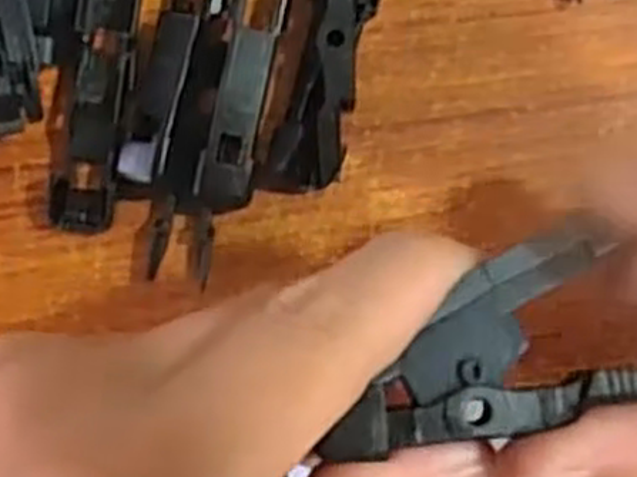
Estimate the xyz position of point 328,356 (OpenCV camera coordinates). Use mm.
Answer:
(1, 16, 141)

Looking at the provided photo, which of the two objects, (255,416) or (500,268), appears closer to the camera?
(255,416)

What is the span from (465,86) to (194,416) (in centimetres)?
13.7

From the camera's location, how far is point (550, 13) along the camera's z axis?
24.4 centimetres

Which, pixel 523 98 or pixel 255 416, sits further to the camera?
pixel 523 98

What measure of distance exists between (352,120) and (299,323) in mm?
108

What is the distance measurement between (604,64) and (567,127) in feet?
0.058

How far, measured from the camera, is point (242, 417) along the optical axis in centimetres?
13.2

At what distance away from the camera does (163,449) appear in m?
0.126

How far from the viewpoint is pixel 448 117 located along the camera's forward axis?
243 millimetres

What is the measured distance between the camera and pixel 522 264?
16.0 cm

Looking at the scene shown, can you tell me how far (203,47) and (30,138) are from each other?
0.047 m

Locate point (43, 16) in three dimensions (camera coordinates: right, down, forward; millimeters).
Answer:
(-63, -51, 232)

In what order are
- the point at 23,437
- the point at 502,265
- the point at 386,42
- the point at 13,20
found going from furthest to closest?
the point at 386,42
the point at 13,20
the point at 502,265
the point at 23,437

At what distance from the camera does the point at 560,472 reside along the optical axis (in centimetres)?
15.6

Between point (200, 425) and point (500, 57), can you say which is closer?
point (200, 425)

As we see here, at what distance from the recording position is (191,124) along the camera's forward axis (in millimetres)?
228

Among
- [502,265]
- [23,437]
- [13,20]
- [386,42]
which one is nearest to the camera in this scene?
[23,437]

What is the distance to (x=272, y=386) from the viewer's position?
0.135 meters

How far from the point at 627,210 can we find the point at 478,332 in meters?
0.034

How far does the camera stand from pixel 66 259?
0.237 m

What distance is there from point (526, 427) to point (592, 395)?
0.44 inches

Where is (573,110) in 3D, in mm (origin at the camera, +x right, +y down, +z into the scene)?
(60, -30, 243)
